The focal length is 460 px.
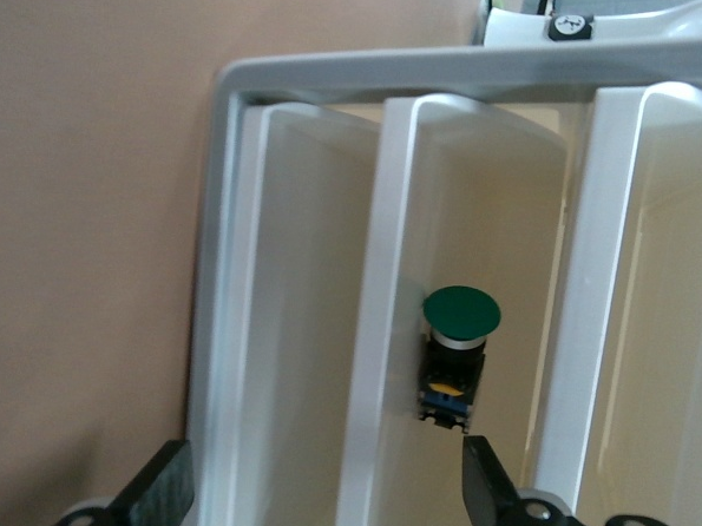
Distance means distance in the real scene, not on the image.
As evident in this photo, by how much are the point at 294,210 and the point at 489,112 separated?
95 millimetres

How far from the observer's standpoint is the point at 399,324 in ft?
0.571

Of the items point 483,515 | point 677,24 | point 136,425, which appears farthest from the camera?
point 677,24

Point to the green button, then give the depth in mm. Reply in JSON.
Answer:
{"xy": [459, 347], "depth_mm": 223}

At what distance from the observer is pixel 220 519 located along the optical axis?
199 millimetres

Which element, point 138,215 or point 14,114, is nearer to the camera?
point 14,114

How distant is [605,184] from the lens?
0.418 feet

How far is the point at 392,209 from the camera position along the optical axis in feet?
0.510

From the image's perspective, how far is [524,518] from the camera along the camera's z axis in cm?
10.0

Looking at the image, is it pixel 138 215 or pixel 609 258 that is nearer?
pixel 609 258

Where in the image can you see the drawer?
[473,283]

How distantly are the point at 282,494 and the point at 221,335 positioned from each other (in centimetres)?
11.2

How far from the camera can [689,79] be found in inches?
4.95

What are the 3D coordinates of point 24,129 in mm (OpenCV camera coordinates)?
(-91, -37, 129)

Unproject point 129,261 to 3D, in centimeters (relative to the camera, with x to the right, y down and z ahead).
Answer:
(-8.0, -0.1, 16.6)

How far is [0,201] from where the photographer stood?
0.126 meters

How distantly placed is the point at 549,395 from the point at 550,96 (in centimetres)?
9.4

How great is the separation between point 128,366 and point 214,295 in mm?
41

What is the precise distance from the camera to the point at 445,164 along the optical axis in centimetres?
21.1
